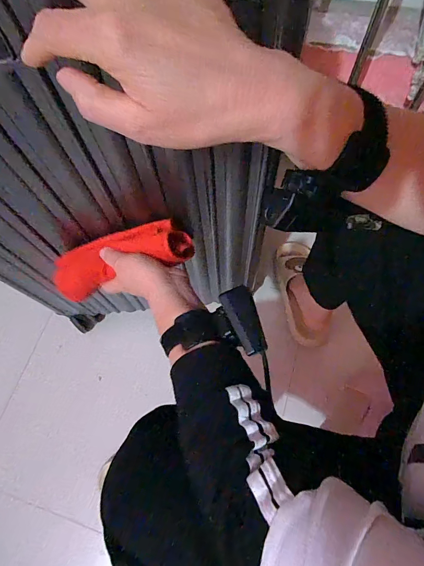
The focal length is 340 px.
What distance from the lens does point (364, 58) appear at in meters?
0.685

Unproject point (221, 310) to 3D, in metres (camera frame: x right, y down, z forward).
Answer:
(0.009, 0.028, 0.351)

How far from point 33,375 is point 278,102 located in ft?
2.659

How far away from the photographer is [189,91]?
17.4 cm

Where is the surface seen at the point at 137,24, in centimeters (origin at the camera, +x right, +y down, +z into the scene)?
(-3.6, -12.3, 16.1)

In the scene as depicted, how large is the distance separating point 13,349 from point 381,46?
1023 millimetres

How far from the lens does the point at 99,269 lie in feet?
1.482

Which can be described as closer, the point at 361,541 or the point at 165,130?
the point at 361,541

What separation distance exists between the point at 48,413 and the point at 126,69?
789mm

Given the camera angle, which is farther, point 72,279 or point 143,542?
point 72,279

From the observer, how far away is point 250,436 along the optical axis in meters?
0.252

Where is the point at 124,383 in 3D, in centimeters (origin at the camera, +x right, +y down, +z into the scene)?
(-20.1, 23.0, 77.7)

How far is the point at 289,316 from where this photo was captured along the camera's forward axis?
2.575 ft

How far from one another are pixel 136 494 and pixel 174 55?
33.2 cm

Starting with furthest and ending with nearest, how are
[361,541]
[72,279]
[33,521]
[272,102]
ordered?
[33,521] > [72,279] > [272,102] > [361,541]

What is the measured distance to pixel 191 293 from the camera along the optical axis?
0.378 meters

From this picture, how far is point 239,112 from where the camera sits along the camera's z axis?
0.604ft

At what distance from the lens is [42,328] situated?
31.64 inches

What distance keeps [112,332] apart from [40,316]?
17.6 cm

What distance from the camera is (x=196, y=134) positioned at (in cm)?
19.2

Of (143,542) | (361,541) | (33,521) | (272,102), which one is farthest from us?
(33,521)

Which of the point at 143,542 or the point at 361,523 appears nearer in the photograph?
the point at 361,523

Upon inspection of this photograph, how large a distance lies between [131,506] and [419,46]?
0.867m
